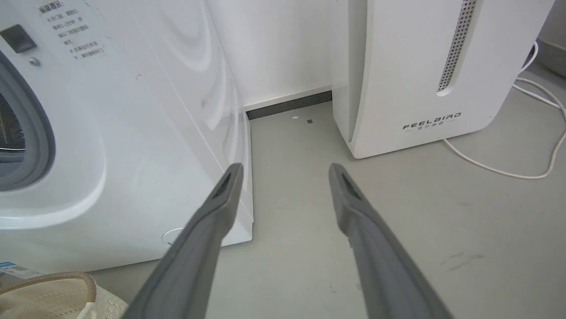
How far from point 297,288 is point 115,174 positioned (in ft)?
1.235

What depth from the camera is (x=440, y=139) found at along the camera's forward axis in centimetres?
58.4

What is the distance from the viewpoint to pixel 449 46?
38.4 centimetres

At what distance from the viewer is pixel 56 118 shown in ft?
0.821

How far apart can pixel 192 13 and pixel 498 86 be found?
0.683 meters

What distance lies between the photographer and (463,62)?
0.410 m

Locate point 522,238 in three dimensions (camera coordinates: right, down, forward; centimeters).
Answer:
(46.6, 15.7, 39.7)

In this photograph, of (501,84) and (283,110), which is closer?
(501,84)

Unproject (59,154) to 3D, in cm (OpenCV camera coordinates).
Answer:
(-30.8, -0.4, 28.6)

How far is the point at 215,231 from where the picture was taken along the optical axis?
0.075 meters

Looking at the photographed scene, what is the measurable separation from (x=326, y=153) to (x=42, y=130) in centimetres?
59.8

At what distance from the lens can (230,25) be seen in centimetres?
64.2

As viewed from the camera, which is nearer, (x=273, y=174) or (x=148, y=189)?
(x=148, y=189)

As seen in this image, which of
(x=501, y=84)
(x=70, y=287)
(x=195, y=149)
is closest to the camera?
(x=195, y=149)

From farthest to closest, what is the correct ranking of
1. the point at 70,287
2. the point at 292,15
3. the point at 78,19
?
the point at 292,15 → the point at 70,287 → the point at 78,19

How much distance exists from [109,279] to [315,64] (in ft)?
2.790

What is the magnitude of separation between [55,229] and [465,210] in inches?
31.75

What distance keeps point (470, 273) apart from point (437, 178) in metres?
0.218

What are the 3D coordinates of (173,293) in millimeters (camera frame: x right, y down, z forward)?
(-28, 35, 54)

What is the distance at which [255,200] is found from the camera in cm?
59.9

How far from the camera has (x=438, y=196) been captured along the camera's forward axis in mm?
495

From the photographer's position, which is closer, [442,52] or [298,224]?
[442,52]

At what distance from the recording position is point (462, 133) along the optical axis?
57.7cm
